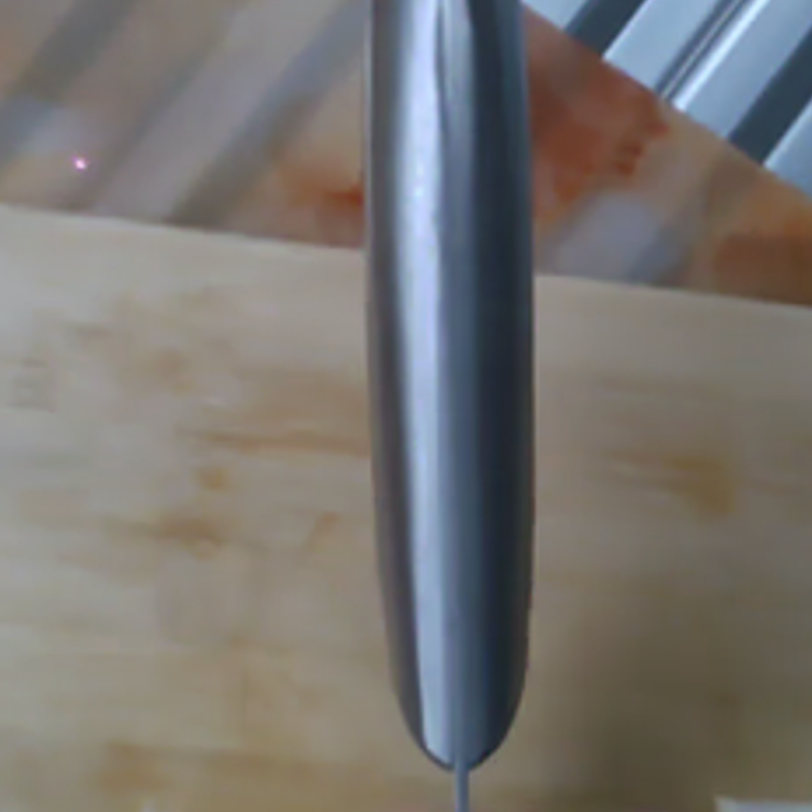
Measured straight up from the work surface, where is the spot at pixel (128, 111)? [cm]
0.0 cm
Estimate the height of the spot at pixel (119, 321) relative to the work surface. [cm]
1.9 cm
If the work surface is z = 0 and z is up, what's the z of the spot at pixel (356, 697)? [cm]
1.8 cm
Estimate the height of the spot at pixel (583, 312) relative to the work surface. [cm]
2.0 cm
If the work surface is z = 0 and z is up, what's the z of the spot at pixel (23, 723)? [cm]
1.8 cm
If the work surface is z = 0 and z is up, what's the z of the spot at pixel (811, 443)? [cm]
2.0 cm
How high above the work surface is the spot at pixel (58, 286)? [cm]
1.9 cm
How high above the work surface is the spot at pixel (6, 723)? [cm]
1.8 cm
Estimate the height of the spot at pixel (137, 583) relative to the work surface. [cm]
1.8 cm
